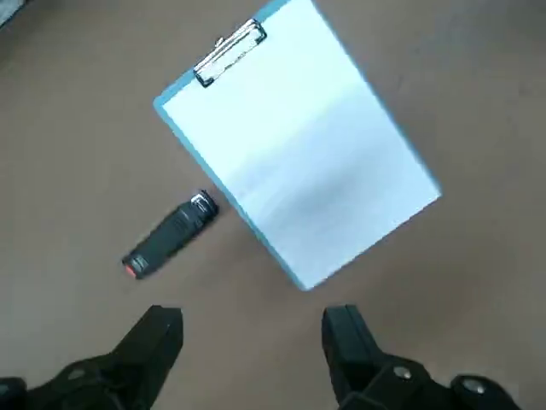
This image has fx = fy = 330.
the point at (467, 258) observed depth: 17.0 in
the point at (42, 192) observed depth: 16.4 in
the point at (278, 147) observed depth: 15.9 in
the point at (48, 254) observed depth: 17.0 in
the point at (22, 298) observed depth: 17.5 in
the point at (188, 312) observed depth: 17.6 in
